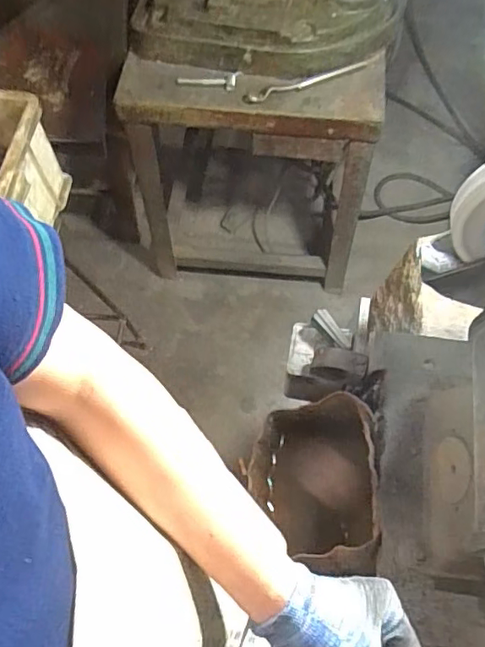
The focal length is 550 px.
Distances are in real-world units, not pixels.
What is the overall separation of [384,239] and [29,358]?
1566 mm

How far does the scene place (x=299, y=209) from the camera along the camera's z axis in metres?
1.779

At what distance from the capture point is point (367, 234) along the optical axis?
68.67 inches

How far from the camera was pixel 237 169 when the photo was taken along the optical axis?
1.786m

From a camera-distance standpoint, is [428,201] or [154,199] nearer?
[154,199]

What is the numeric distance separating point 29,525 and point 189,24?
105.1 cm

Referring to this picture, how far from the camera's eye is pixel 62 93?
135.6cm

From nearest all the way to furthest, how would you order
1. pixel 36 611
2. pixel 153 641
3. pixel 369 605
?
pixel 36 611
pixel 153 641
pixel 369 605

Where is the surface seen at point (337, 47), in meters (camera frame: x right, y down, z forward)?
(0.183, -0.529, 1.065)

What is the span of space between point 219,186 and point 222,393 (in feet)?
2.406

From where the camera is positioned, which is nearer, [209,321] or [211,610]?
[211,610]

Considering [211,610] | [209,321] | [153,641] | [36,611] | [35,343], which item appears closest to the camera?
[36,611]

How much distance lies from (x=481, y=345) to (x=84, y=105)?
1.190 meters

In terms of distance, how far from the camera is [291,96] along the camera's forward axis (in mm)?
1071

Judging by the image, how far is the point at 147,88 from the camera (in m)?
1.072

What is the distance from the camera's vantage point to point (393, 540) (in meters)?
0.567

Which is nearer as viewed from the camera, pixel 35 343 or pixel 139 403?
pixel 35 343

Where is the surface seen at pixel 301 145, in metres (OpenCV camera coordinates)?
(0.119, -0.357, 1.112)

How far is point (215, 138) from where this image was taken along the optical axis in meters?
1.745

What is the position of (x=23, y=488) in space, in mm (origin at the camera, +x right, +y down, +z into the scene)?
(-102, 77, 257)

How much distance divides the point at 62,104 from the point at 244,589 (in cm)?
128.1

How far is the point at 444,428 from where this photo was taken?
560 mm

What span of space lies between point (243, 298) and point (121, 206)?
1.413 feet
